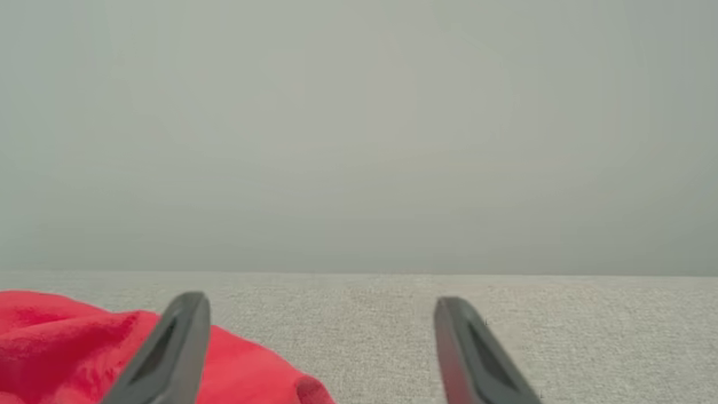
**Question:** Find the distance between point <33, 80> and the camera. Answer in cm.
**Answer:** 67.9 cm

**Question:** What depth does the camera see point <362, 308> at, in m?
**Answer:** 0.418 m

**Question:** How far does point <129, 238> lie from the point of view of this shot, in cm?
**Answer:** 74.5 cm

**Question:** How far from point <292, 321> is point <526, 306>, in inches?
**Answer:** 6.8 in

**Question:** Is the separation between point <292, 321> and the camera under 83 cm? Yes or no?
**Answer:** yes

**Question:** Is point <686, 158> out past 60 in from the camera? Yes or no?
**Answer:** no

